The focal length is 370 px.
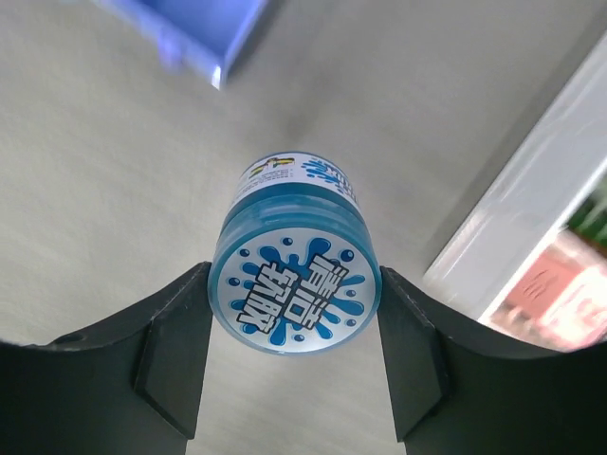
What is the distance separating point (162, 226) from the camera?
30.8cm

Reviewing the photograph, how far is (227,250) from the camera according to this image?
0.123m

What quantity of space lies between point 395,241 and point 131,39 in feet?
0.872

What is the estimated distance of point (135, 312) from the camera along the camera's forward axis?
0.092 m

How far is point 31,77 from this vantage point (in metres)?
0.268

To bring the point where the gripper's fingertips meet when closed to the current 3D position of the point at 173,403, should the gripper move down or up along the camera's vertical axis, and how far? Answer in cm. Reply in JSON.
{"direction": "down", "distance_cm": 2.7}

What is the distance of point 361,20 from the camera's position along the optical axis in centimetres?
28.4

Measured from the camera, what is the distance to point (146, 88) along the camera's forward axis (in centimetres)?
27.9

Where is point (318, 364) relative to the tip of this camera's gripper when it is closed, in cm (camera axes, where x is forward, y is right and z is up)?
(21.3, 1.6, -11.6)

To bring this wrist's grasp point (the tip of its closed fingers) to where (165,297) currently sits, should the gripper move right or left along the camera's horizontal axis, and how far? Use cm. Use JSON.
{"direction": "left", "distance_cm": 3.6}

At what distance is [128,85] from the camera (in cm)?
27.7

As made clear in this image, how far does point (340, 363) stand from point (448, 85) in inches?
10.69

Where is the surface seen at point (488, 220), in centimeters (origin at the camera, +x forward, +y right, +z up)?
(31.1, 15.5, 0.6)

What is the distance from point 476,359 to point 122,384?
0.206ft

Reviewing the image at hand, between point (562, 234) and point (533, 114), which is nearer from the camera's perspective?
point (562, 234)

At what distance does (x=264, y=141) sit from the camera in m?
0.300

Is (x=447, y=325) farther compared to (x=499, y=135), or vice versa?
(x=499, y=135)

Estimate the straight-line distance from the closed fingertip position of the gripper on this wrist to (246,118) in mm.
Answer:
183

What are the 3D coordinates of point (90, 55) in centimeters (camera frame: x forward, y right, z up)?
(26.8, -15.7, 12.5)

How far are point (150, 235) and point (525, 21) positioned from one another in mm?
355

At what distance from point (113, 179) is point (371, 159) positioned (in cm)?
21.0

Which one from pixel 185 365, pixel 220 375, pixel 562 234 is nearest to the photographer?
pixel 185 365

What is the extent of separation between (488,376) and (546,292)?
1.010 feet

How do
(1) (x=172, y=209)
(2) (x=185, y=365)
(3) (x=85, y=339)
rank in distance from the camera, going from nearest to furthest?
(3) (x=85, y=339), (2) (x=185, y=365), (1) (x=172, y=209)

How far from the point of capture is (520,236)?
27.1cm

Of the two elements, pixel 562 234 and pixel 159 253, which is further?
pixel 159 253

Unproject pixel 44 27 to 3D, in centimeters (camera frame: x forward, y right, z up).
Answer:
(26.0, -18.5, 14.1)
